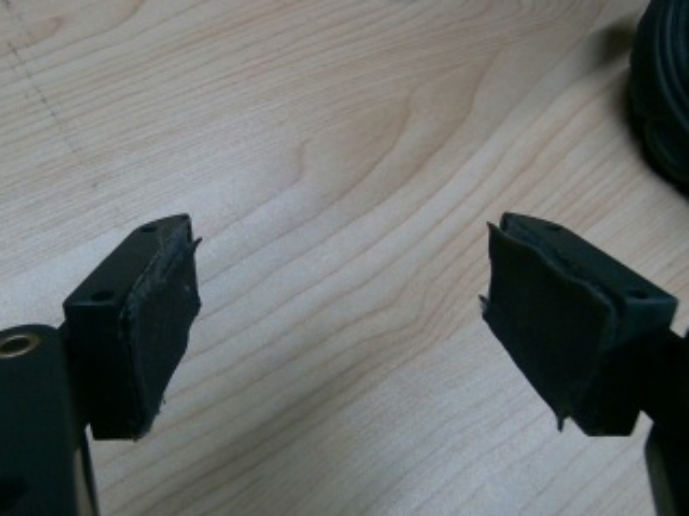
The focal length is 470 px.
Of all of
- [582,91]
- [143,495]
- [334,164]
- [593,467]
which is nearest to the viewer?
[143,495]

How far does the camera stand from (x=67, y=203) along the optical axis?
0.143 metres

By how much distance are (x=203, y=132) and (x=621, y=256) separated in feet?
0.527

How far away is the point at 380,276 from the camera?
0.512 ft

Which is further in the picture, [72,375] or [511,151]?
[511,151]

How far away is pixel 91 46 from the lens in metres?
0.171

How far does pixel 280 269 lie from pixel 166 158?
0.057m

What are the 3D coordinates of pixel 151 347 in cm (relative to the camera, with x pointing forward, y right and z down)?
(7.7, -3.3, 1.5)

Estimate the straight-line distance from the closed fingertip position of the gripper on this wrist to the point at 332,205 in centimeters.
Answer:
5.8

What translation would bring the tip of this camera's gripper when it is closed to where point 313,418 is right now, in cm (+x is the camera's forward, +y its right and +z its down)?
(2.4, -0.6, 5.0)

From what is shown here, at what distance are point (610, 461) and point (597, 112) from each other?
14.6cm

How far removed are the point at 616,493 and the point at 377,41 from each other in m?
0.186

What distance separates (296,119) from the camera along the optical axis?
17.7cm

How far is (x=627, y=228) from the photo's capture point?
0.187m

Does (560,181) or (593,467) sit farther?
(560,181)

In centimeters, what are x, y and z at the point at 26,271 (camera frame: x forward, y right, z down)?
(13.2, -9.4, 0.4)

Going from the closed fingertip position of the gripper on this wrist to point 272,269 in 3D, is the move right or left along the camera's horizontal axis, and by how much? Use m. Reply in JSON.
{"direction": "left", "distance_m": 0.020}

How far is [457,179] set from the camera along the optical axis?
18.0 centimetres

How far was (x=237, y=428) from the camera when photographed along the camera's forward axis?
12.7 centimetres

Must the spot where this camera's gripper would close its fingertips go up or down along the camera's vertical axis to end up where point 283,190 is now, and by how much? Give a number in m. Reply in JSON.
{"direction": "up", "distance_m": 0.019}

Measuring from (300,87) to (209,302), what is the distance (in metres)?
0.095

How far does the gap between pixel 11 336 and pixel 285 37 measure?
0.165 metres

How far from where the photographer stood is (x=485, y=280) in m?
0.164

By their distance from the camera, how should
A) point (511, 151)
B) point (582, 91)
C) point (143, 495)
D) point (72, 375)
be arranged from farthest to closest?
point (582, 91)
point (511, 151)
point (143, 495)
point (72, 375)

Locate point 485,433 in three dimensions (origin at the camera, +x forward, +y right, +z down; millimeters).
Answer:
(141, 41, 52)

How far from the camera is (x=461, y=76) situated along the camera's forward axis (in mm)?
205
